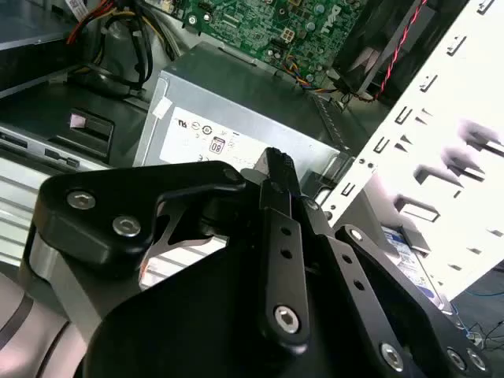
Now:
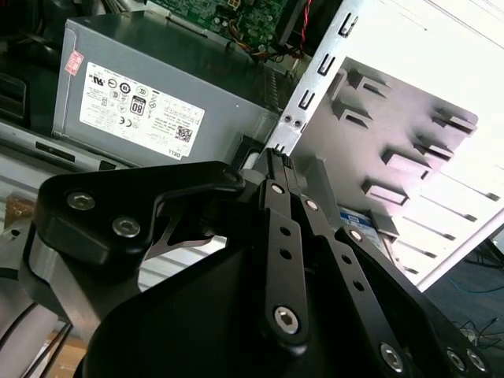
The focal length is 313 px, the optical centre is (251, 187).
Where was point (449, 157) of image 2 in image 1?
[483, 179]
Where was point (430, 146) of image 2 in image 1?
[465, 168]
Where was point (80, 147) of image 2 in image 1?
hidden
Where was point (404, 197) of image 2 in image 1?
[436, 214]
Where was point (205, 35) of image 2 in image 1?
[254, 64]
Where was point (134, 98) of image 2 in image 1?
[214, 138]
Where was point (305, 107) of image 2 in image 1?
[379, 151]
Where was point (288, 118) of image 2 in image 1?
[362, 160]
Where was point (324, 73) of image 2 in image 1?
[400, 122]
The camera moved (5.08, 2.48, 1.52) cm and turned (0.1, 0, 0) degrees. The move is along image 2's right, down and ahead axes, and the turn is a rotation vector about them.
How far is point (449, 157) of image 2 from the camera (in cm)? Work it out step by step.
In image 1: (483, 179)
Lens distortion: small
Without the rotation = (483, 179) rotated by (-0.1, 0, 0) degrees = (483, 180)
Parallax in x = 483 - 449 = 34 px
Pixels from centre = 483 - 251 = 232 px
Depth = (focal length · move right - pixels from centre · move ahead) / parallax = (313 · 5.08 - 232 · 1.52) / 34 = (1590.04 - 352.64) / 34 = 1237.4 / 34 = 36.4 cm
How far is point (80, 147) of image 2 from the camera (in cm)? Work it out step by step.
In image 1: hidden, so can't triangulate
Depth ≈ 22.1 cm
